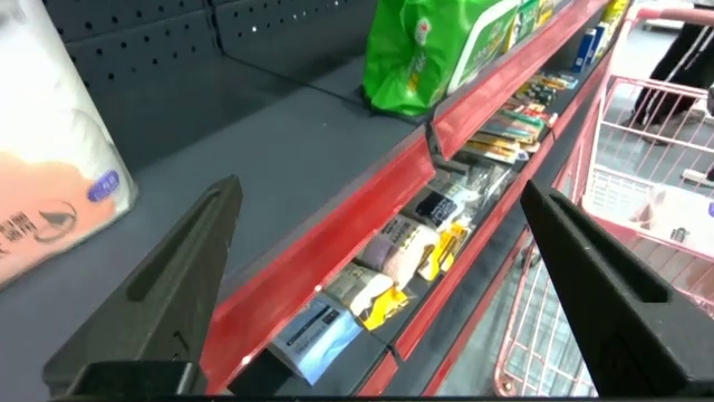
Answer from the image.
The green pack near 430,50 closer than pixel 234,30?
yes
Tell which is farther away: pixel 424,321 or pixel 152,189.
Pixel 424,321 is the more distant one.
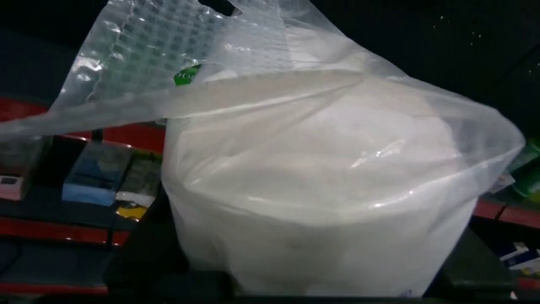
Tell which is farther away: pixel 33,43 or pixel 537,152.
Pixel 537,152 is the more distant one.
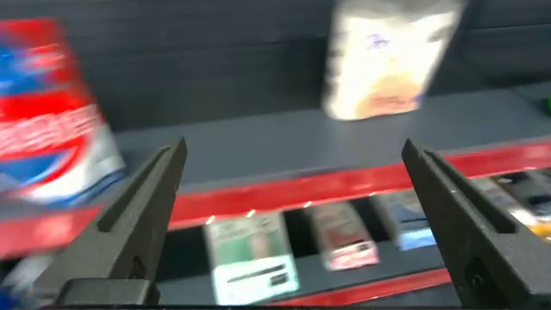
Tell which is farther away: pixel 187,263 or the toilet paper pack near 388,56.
Pixel 187,263 is the more distant one.
